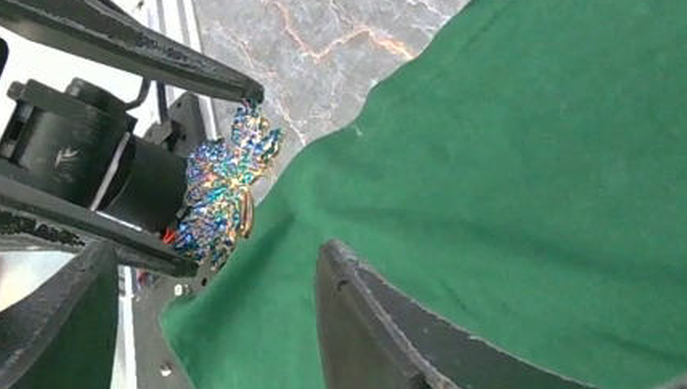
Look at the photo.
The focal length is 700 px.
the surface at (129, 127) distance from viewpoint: 45.4 cm
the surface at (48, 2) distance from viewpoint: 13.7 cm
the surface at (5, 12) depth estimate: 13.9 cm
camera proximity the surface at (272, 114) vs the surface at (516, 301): The surface at (516, 301)
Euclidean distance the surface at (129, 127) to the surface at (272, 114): 10.3 cm
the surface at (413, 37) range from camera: 42.5 cm
